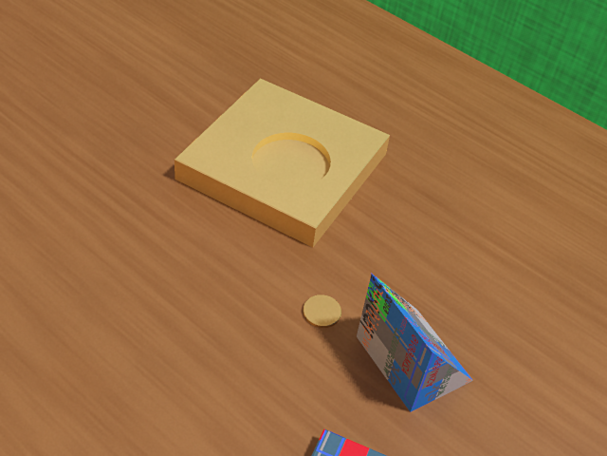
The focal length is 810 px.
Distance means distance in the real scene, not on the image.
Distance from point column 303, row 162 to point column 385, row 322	123 millimeters
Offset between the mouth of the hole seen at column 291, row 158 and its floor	5 millimeters
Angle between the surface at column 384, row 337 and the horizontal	90 degrees
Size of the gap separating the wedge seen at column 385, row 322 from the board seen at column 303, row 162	55 millimeters
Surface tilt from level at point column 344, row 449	0 degrees
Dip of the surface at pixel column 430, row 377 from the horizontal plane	90 degrees
